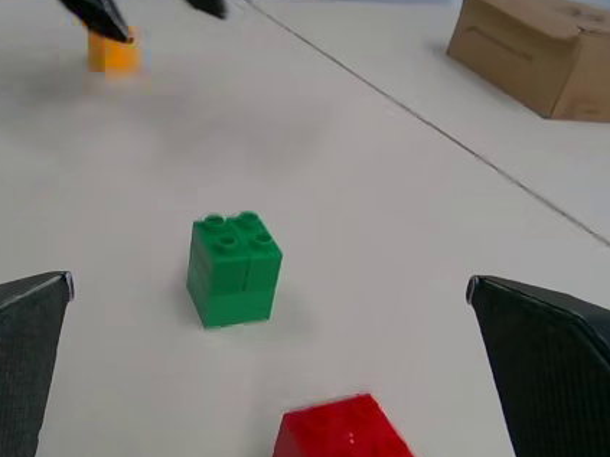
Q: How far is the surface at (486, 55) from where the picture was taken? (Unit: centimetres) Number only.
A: 65.5
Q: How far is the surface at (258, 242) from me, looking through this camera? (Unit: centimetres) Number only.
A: 23.3
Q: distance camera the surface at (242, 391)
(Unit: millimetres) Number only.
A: 217
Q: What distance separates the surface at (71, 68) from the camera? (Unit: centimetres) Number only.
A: 46.1
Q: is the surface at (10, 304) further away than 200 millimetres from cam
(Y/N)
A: N.
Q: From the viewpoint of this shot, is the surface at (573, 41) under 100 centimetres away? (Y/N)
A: Y.
